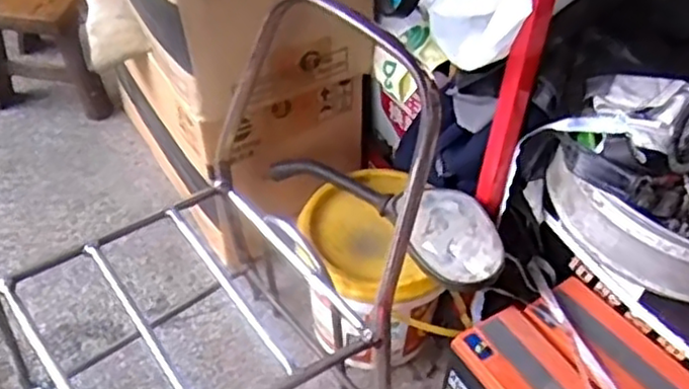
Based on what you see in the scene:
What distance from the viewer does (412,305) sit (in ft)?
2.375

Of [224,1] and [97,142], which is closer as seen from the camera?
[224,1]

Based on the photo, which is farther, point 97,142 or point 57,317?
point 97,142

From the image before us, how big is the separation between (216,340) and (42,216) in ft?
1.065

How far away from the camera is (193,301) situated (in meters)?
0.881

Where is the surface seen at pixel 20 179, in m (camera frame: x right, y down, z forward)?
(-0.467, -0.021, 1.030)

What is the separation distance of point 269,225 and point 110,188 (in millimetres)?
411

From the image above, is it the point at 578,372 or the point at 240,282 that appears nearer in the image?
the point at 578,372

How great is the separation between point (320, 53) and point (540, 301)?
0.333m

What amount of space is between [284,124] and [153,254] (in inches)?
10.80

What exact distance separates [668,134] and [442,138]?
0.218 m

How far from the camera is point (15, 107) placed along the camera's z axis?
1124mm

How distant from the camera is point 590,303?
699 millimetres

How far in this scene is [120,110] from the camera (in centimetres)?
112.6

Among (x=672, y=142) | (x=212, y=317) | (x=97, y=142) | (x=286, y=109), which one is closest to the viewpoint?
(x=672, y=142)

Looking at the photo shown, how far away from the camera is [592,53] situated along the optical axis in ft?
2.122

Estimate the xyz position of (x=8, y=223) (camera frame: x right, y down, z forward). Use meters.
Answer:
(-0.456, 0.039, 0.969)

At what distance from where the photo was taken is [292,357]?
2.767ft

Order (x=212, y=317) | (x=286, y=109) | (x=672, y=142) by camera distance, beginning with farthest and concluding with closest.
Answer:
1. (x=212, y=317)
2. (x=286, y=109)
3. (x=672, y=142)

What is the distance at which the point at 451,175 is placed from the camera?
747mm

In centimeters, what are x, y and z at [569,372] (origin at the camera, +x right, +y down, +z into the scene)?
(20.3, 16.0, 63.5)

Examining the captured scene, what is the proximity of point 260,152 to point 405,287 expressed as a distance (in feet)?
0.769

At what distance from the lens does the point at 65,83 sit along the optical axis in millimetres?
1153
